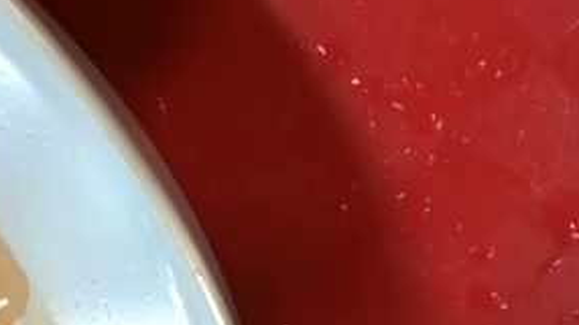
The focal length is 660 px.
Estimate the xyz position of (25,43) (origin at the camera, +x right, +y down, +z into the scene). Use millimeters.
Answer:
(-32, -14, 82)

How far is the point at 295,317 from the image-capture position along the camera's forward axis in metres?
0.088

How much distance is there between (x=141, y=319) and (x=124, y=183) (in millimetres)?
20

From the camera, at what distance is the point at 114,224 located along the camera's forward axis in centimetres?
8.7

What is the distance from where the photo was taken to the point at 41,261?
0.298 ft

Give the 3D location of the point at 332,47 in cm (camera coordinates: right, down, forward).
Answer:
(0.5, -1.3, 7.6)

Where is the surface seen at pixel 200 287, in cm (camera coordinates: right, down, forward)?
(-1.2, 1.7, 8.6)

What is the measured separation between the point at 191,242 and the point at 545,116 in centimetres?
4.4

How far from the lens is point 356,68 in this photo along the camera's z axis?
7.7 centimetres

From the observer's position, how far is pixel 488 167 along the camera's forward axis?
77 millimetres

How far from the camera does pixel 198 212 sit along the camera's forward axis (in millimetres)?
86

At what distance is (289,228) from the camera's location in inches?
3.32

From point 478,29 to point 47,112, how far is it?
53mm

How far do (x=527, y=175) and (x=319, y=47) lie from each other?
2.8 cm

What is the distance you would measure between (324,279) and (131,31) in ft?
0.128

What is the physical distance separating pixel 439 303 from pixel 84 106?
0.168 ft

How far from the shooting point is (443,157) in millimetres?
78

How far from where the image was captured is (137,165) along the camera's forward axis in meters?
0.083
